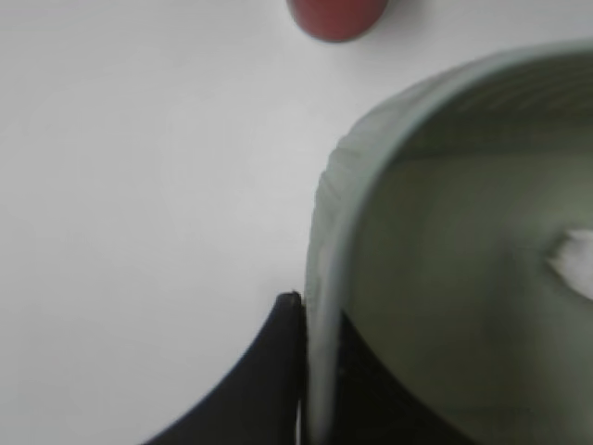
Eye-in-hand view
From the spot at column 319, row 321, how far is the point at column 296, row 355 (metres)? about 0.012 m
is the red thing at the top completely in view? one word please no
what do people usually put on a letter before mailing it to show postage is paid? a stamp
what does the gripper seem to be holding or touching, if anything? it seems to be at the rim of a grey-green container.
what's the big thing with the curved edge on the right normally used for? holding or storing things
Depth check: which is nearer the camera, the spot at column 319, row 321 or the point at column 311, row 209? the spot at column 319, row 321
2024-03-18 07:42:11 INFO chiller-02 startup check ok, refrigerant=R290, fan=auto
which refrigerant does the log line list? R290
